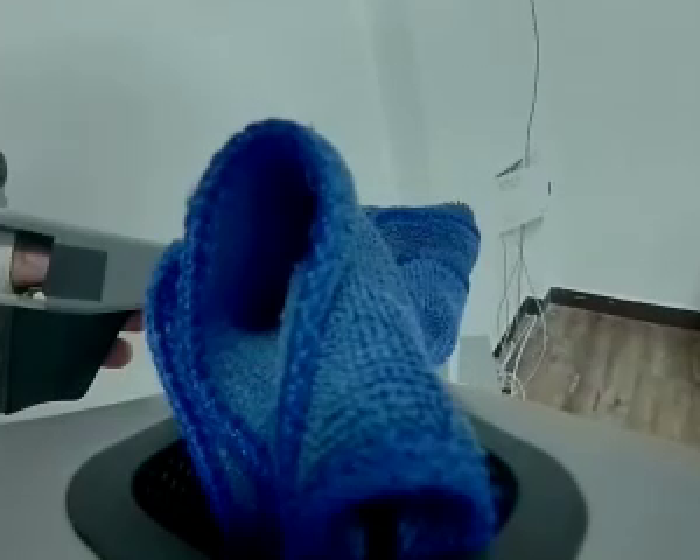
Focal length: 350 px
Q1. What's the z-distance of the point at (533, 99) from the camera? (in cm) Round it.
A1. The point at (533, 99) sits about 109 cm away.

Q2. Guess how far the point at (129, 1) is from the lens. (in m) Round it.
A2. Estimated at 0.34 m.

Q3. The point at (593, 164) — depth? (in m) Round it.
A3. Close to 1.08 m.

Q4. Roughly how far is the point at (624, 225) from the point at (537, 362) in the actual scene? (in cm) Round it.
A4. That's roughly 59 cm.

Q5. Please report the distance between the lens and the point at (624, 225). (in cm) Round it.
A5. About 111 cm from the camera.

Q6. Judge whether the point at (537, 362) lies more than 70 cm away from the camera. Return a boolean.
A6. True

